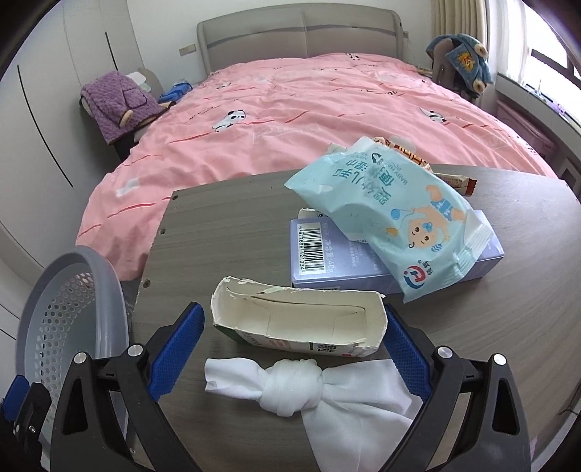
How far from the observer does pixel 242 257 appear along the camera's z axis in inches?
6.39

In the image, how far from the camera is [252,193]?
203mm

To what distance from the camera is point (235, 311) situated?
4.22 inches

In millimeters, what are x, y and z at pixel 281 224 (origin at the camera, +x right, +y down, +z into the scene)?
(-8, -14, 176)

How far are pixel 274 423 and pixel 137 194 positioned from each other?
44.3cm

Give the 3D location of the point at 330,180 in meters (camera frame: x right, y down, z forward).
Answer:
(0.021, -0.035, 0.119)

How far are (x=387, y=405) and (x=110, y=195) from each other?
59.1 cm

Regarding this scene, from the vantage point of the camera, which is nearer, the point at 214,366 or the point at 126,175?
the point at 214,366

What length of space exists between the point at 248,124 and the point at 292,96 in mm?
248

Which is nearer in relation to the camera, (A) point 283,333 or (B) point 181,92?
(A) point 283,333

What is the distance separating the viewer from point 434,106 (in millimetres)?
477

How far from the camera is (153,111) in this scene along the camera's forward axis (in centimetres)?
102.4

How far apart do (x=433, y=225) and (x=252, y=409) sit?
0.456 ft

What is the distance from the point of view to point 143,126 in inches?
39.30

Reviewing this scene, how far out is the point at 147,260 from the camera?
0.17 m

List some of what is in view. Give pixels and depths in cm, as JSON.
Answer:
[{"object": "grey wood-grain tabletop", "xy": [225, 232], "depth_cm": 17.9}, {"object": "knotted white cloth", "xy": [298, 392], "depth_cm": 8.5}, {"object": "lavender box", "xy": [363, 261], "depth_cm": 11.3}, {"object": "torn white carton", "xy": [291, 320], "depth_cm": 10.2}, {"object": "pale blue wipes packet", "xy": [392, 218], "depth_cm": 10.0}, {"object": "pink-quilted bed", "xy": [291, 105], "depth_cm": 50.9}]

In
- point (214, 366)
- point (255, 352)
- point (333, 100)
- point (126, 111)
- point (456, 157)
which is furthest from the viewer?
point (126, 111)

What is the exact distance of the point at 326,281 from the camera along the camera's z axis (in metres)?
0.11
